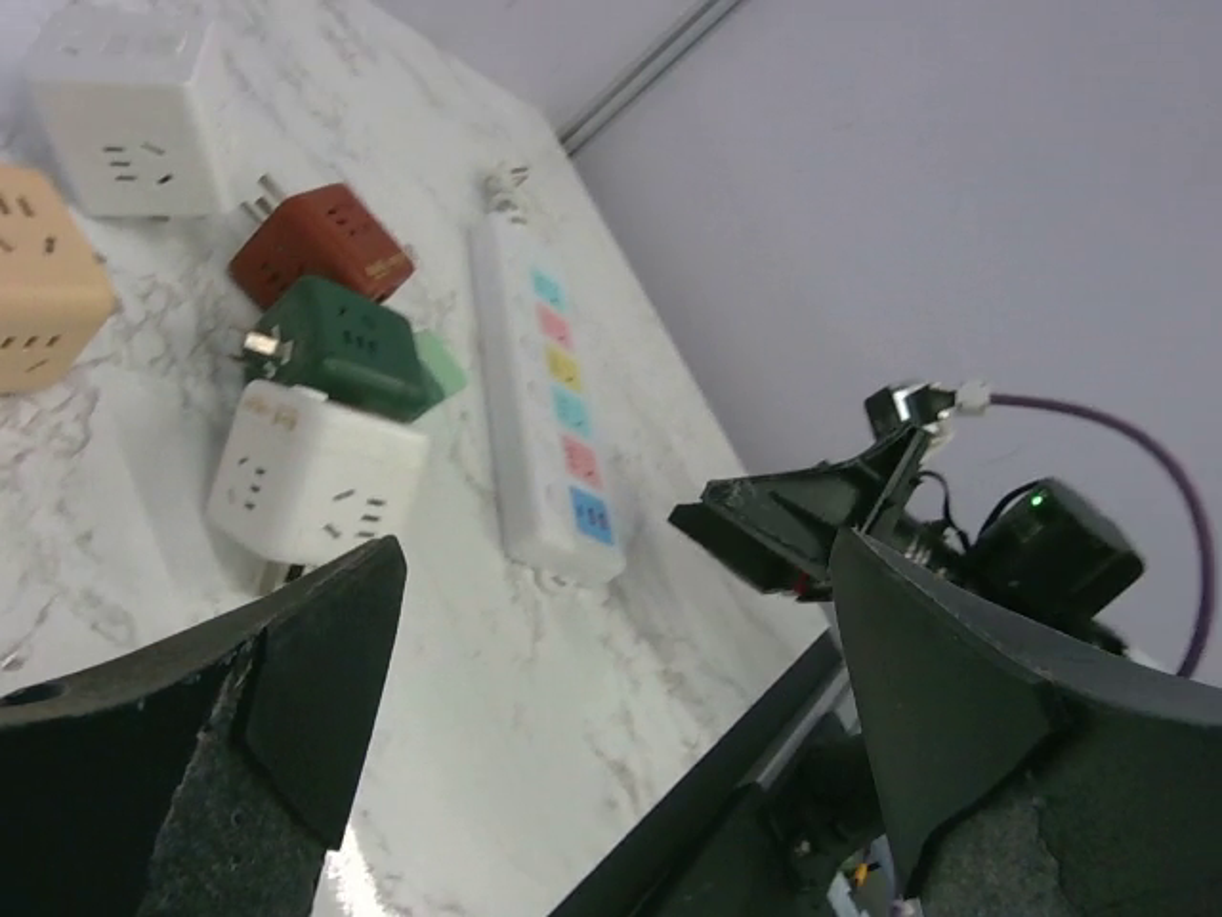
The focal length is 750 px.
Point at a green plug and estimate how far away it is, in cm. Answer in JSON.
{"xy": [325, 339], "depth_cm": 30.7}
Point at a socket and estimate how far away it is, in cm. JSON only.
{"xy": [58, 297], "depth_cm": 22.3}
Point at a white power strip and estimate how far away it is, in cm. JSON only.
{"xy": [554, 495], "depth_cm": 43.5}
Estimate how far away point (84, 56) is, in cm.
28.2
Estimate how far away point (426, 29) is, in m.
0.738
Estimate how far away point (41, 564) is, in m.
0.233
